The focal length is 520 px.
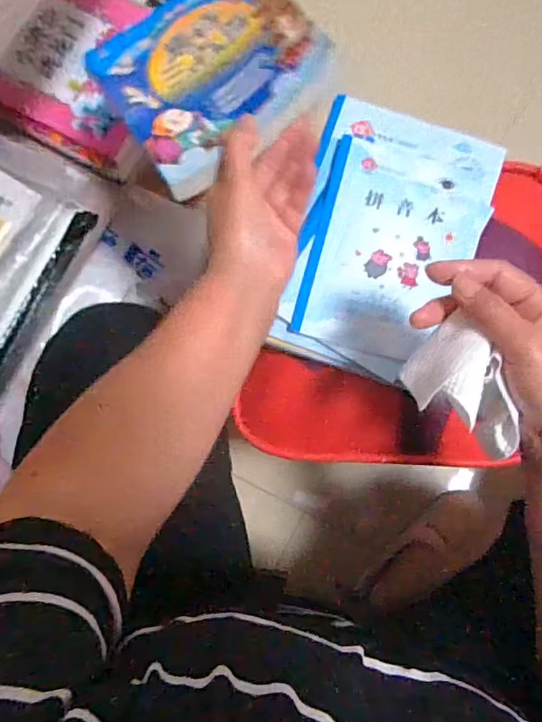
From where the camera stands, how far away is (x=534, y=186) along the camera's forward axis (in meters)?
0.558

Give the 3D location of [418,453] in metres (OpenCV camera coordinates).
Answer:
(0.146, 0.093, 0.482)

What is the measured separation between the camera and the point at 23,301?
0.590 m

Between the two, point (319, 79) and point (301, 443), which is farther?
point (301, 443)

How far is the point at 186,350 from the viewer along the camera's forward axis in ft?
1.148

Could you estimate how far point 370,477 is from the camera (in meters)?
0.799

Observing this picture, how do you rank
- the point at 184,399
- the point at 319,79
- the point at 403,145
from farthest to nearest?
1. the point at 403,145
2. the point at 319,79
3. the point at 184,399

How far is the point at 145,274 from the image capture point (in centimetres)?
75.6

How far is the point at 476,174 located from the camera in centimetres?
50.0

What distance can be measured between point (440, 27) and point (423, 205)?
1199 mm

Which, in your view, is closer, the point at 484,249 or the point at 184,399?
the point at 184,399

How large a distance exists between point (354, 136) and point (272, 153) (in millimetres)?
134

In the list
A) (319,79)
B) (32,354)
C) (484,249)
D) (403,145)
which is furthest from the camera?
(32,354)

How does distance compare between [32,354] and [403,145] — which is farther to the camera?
[32,354]

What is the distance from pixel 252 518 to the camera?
32.68 inches

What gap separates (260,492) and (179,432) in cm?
51.7

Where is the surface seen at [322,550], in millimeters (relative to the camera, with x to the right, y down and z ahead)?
(86, 310, 806)

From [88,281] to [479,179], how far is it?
488 millimetres

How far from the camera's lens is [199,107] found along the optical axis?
17.35 inches

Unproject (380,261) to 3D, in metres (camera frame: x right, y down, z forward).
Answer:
(0.106, -0.090, 0.486)

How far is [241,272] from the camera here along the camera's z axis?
0.374 meters

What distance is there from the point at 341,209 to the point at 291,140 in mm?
98

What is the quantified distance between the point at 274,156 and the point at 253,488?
21.88 inches
